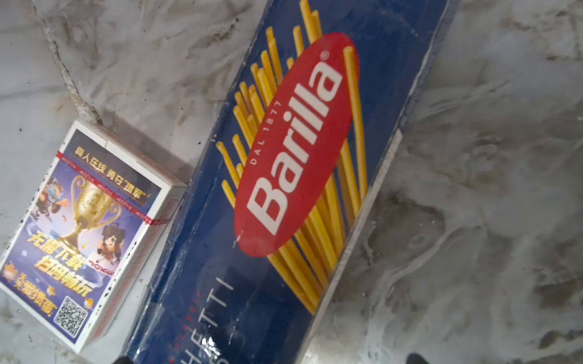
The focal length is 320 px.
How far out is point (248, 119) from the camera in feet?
0.43

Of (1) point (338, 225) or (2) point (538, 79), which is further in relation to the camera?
(2) point (538, 79)

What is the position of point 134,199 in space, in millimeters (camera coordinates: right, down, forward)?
(-74, 8, 146)

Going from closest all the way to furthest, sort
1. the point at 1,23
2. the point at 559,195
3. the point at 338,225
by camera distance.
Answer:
1. the point at 338,225
2. the point at 559,195
3. the point at 1,23

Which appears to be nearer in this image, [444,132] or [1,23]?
[444,132]

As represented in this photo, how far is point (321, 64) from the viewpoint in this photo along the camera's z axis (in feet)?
0.40

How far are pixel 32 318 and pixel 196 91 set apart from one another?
148mm

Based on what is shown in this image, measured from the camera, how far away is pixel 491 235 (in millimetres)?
151

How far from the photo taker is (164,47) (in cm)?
16.9

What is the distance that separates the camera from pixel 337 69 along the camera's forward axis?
120mm

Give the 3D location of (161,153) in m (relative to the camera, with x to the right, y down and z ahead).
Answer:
(-0.069, -0.014, 0.166)

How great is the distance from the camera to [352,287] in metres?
0.15

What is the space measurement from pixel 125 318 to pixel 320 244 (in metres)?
0.12

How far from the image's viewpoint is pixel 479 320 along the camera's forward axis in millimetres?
150

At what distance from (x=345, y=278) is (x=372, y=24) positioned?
10.3cm

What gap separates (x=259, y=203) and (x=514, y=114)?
0.402 feet

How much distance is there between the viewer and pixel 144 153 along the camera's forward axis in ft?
0.55

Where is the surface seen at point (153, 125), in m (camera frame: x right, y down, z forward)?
(-0.074, -0.028, 0.167)

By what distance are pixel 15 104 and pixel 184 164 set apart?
10.8 centimetres

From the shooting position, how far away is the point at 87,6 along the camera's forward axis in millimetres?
174

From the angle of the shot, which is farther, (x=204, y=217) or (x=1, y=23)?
(x=1, y=23)

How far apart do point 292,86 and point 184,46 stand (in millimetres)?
79

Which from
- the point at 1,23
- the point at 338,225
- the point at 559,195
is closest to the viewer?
the point at 338,225
